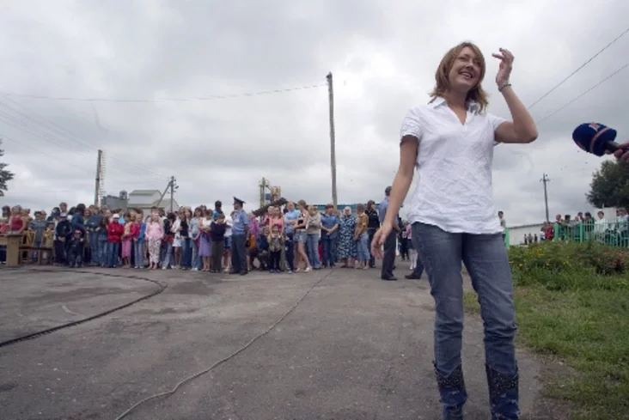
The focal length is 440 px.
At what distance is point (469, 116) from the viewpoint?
2.56 metres

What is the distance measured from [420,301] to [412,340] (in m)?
2.16

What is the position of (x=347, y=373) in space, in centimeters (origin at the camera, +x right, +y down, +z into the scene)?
(26, 128, 343)

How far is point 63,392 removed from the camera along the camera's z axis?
3092 millimetres

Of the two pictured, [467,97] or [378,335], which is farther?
[378,335]

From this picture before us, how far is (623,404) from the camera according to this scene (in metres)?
2.73

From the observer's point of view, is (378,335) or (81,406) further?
(378,335)

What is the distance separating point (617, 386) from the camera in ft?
9.87

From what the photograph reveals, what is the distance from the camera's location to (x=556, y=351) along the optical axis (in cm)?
390

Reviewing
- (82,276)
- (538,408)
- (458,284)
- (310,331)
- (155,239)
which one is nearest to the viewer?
(458,284)

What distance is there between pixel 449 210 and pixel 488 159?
0.44 metres

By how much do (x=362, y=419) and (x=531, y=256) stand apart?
7069 millimetres

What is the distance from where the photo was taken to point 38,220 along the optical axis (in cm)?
1409

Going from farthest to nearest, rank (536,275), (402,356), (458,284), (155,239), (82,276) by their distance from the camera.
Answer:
1. (155,239)
2. (82,276)
3. (536,275)
4. (402,356)
5. (458,284)

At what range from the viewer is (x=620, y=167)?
2697 millimetres

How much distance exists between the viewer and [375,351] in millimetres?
3965

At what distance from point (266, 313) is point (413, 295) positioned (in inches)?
104

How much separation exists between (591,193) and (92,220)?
53730 millimetres

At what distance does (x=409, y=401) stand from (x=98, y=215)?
12574 millimetres

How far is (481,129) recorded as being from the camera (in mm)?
2518

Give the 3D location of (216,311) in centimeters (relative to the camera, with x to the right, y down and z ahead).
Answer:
(-130, 136, 586)

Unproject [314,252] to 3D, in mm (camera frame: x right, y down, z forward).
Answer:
(-12, 1129, 11750)
